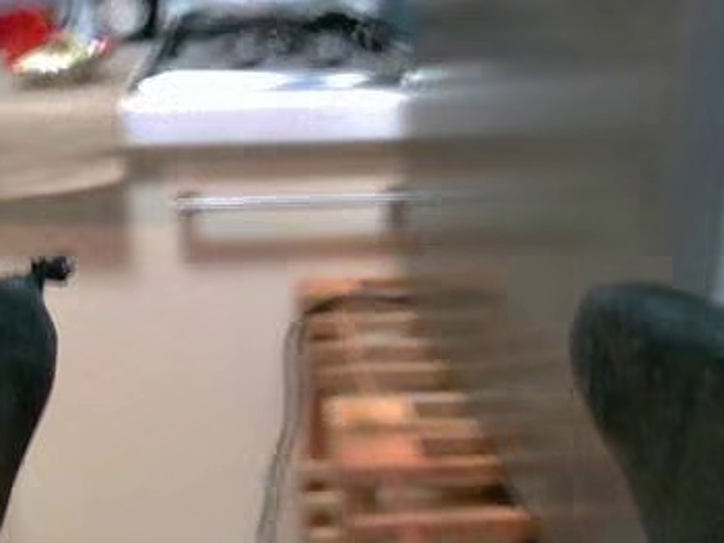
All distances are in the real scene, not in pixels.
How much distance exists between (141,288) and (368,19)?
18.39 inches

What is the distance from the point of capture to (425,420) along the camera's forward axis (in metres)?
0.57

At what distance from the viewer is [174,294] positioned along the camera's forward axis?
0.76 meters

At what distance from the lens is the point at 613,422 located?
0.327 feet

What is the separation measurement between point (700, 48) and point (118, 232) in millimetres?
550

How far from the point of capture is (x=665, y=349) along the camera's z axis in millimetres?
89

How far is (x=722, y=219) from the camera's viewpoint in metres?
0.30

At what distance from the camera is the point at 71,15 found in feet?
3.77

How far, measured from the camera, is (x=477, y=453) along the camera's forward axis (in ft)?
1.76

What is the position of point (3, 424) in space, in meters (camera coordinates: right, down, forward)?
(-0.036, 0.016, 0.082)

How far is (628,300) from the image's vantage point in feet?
0.33

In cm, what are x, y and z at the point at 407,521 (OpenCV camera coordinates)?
(2.3, 13.3, 46.6)

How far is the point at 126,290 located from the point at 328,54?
0.29 metres

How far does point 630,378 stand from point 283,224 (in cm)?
66.2

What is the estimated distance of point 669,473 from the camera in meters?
0.09

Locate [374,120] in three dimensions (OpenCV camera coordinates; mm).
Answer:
(10, -128, 714)

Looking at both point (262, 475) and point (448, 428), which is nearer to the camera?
point (448, 428)

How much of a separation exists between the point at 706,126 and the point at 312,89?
472 millimetres

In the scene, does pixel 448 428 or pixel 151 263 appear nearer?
pixel 448 428

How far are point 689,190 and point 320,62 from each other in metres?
0.53
